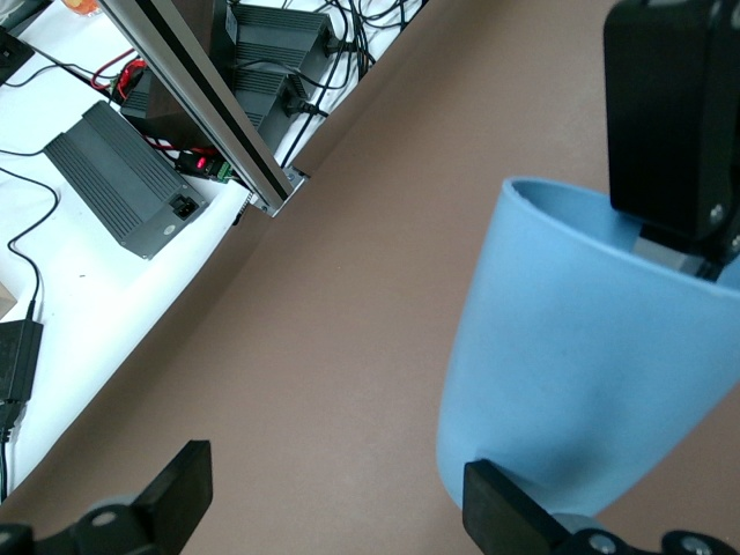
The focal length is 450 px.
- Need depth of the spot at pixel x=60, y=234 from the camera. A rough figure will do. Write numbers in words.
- sixty-seven centimetres
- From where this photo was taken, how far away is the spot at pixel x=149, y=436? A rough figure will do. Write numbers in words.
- fifty-four centimetres
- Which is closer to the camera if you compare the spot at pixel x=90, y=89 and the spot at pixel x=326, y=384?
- the spot at pixel x=326, y=384
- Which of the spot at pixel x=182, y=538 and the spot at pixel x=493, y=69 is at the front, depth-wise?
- the spot at pixel x=182, y=538
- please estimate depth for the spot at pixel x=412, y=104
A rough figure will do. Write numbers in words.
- sixty-three centimetres
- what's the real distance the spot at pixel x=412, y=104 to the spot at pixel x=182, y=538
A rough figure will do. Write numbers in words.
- sixty-one centimetres
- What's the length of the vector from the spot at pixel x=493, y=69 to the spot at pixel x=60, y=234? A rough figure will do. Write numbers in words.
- sixty-eight centimetres
